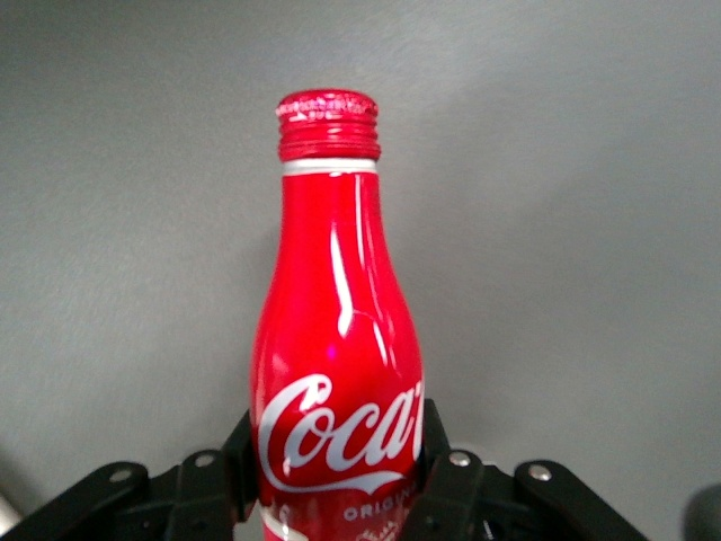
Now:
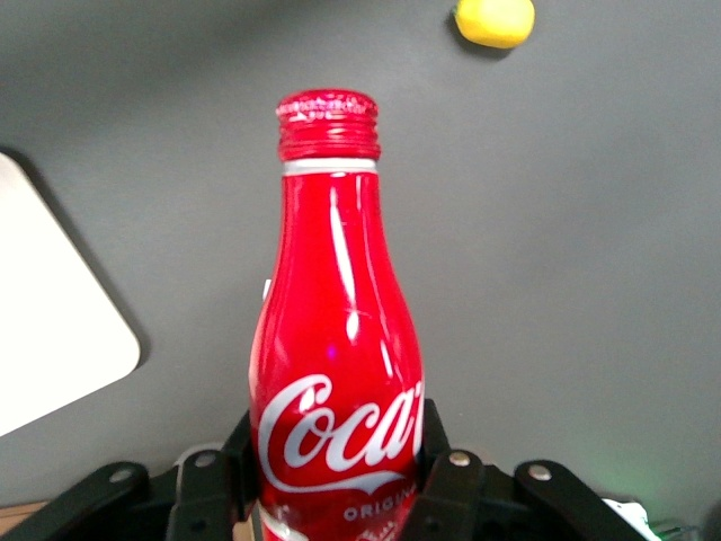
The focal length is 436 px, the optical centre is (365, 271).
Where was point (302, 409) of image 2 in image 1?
moved
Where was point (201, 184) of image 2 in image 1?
[166, 217]
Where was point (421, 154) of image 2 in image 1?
[606, 103]
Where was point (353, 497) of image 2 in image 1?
moved
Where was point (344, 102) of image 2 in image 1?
moved
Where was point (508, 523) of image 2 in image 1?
on the gripper
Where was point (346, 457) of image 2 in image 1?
moved
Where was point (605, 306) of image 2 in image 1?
out of view
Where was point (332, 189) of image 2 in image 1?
moved
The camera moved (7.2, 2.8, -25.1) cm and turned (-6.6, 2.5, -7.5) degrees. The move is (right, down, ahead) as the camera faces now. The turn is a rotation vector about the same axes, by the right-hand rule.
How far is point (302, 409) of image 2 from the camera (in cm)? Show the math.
In image 1: it moved, so can't triangulate
Depth by eye ≈ 10.3 cm
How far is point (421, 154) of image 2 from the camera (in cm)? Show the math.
In image 1: (606, 103)
Lens distortion: small
Without the rotation = (606, 103) rotated by (6.6, -2.5, 7.5) degrees = (616, 81)
Parallax in x = 616 − 421 = 195 px
Pixels from centre = 616 − 365 = 251 px
Depth = (focal length × move right − pixels from centre × move ahead) / parallax = (436 × 7.2 − 251 × (-25.1)) / 195 = (3139.2 − (-6300.1)) / 195 = 9439.3 / 195 = 48.4 cm
